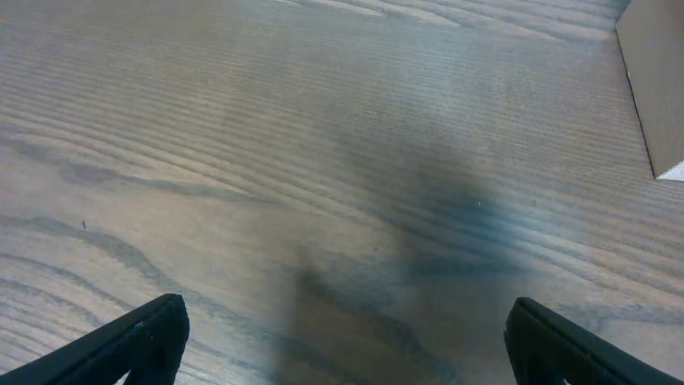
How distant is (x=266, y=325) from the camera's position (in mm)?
189

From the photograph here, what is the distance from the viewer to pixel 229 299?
0.649ft

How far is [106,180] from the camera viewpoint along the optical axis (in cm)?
25.1

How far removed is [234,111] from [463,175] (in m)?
0.181

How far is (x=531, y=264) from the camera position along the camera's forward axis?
0.637ft

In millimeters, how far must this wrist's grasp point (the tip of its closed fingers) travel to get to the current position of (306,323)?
102

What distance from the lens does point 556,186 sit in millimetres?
218

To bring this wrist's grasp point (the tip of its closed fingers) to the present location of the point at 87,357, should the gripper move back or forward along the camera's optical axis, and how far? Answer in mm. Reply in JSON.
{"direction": "back", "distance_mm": 32}

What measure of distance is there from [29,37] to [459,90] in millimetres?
436

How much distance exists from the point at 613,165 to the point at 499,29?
154mm

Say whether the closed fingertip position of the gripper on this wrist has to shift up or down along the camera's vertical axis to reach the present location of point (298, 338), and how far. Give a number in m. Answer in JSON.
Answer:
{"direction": "down", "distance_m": 0.044}

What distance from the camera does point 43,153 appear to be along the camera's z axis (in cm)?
27.0

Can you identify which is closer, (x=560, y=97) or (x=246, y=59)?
(x=560, y=97)

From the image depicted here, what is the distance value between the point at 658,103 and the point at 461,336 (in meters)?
0.198

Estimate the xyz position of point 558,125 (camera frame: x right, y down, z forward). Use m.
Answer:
(0.150, -0.047, 0.243)

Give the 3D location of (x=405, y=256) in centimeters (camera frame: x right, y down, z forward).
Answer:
(3.5, 3.7, 20.3)

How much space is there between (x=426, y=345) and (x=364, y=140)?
140 millimetres

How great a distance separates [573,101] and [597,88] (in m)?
0.024

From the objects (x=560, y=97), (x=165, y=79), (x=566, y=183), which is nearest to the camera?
(x=566, y=183)

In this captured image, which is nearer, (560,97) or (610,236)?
(610,236)

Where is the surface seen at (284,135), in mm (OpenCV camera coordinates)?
(-46, -42, 259)

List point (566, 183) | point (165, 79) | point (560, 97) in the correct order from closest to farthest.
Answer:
point (566, 183)
point (560, 97)
point (165, 79)

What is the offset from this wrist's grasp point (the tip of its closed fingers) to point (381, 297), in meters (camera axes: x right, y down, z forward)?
(0.020, 0.024, 0.096)

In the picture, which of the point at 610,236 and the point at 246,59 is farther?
the point at 246,59

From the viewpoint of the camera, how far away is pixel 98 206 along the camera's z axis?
0.785 feet

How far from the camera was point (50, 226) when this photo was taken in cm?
23.4

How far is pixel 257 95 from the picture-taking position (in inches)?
11.19
